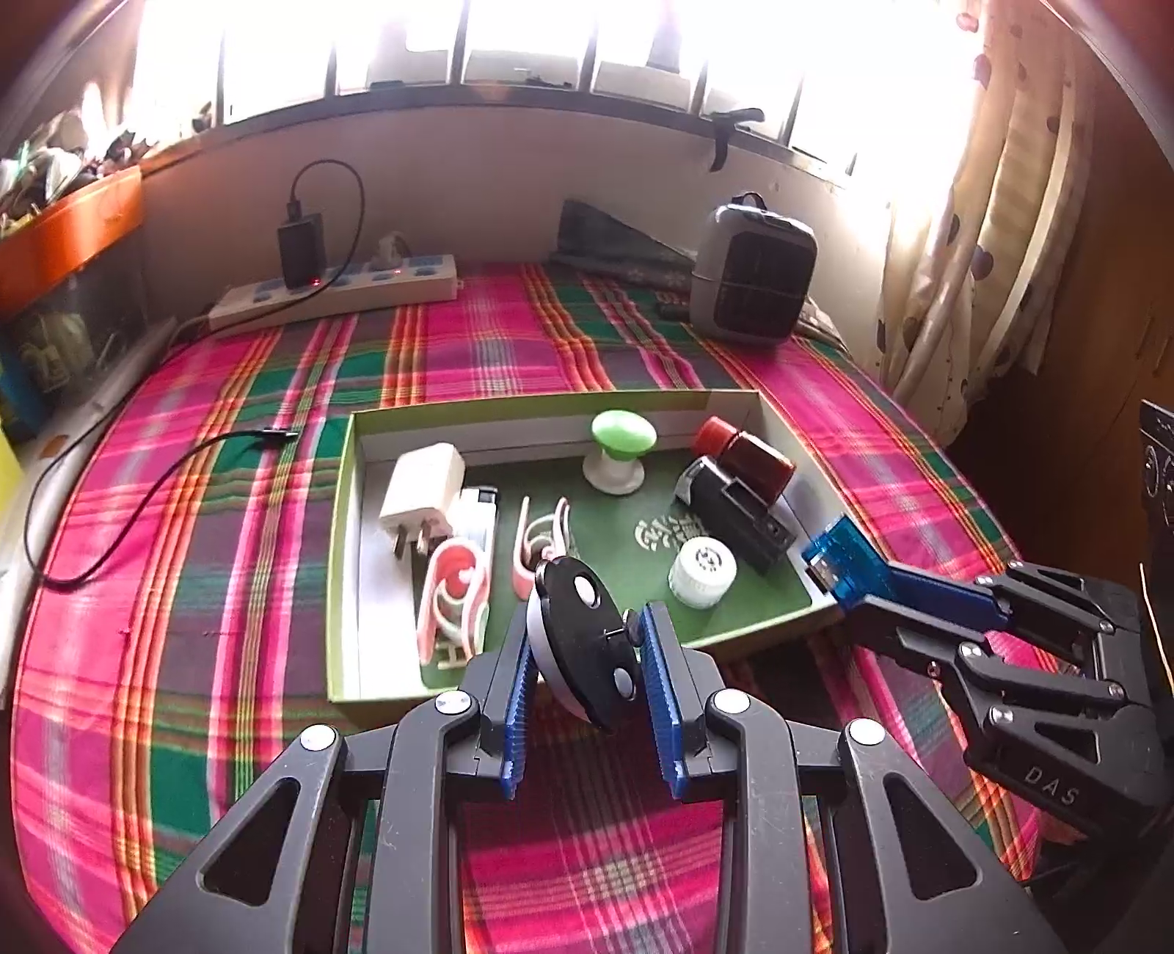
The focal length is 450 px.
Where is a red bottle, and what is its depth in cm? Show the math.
Location: (745, 456)
Opposite edges: (701, 425), (785, 488)
Apparent size = √((785 − 701)² + (488 − 425)²) = 105 px
True size ≈ 5.8 cm
Depth = focal length × true size ÷ apparent size = 450 × 5.8 ÷ 105 = 24.9 cm
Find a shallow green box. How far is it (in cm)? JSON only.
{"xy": [345, 514], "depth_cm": 17.7}
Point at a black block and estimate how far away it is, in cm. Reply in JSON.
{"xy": [738, 511], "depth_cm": 21.6}
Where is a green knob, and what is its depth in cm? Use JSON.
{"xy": [621, 452], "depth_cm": 22.0}
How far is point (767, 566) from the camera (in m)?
0.211
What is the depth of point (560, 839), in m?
0.126
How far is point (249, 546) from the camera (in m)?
0.183
